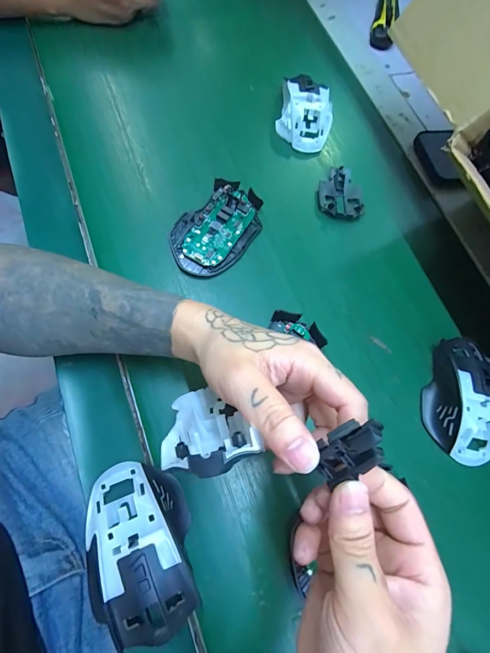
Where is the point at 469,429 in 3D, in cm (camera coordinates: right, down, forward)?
(19.6, 9.0, 29.2)

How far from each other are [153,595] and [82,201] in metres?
0.48

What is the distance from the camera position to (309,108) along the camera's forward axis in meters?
0.40

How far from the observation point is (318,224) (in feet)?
1.26

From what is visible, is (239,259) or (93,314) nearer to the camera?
(93,314)

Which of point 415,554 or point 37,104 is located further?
point 37,104

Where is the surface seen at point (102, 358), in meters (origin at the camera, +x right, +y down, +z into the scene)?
(-0.128, 0.029, 0.301)

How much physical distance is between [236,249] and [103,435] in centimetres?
21.7

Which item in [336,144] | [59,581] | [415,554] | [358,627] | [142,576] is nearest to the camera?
[358,627]

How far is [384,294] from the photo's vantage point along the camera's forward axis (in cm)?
35.8

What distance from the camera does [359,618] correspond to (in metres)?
0.15

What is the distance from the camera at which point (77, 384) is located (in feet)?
0.96

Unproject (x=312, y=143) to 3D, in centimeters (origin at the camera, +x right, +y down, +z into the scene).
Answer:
(8.2, -22.4, 40.9)

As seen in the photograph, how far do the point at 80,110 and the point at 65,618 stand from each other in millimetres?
533

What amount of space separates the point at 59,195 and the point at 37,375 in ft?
1.13

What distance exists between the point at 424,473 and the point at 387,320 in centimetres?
14.6

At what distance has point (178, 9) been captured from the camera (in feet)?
1.54

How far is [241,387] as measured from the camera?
180 millimetres

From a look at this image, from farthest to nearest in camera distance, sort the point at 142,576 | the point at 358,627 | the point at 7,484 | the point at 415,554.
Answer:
the point at 7,484 → the point at 142,576 → the point at 415,554 → the point at 358,627

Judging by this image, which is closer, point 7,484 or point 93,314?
point 93,314

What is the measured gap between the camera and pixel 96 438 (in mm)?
280

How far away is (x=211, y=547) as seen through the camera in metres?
0.26

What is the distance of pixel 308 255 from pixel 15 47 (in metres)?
0.44
